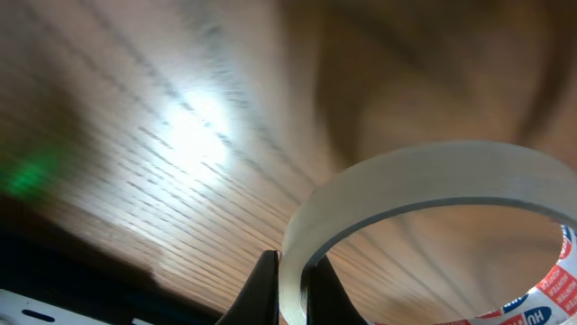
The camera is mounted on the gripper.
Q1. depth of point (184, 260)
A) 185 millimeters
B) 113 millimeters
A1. A)

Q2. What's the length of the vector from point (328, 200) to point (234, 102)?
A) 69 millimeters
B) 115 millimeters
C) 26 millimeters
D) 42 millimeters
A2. A)

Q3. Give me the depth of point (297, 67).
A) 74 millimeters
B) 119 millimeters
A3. B)

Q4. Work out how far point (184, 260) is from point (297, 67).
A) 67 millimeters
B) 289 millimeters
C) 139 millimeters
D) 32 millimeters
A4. C)

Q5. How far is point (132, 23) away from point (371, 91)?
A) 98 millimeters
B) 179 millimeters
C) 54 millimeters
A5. A)

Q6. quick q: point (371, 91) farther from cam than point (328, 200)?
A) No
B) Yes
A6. B)

